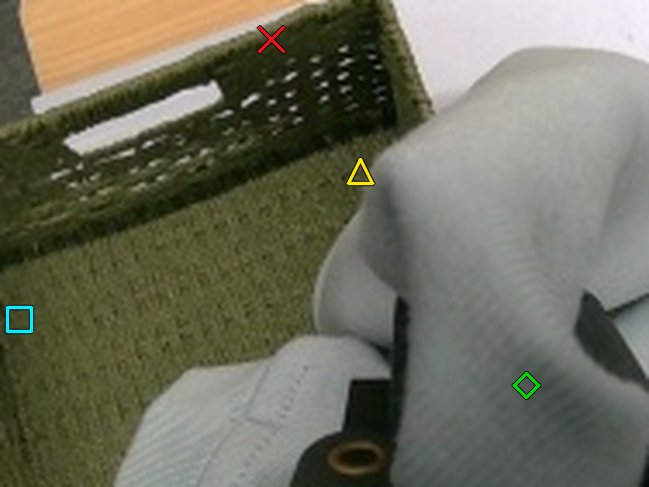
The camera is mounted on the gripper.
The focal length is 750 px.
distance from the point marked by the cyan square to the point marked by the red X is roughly 22.0 cm
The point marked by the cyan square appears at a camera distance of 43.9 cm.
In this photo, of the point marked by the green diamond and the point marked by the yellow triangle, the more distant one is the point marked by the yellow triangle.
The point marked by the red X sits 34.4 cm from the camera.
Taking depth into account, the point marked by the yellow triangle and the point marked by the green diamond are 36.9 cm apart.
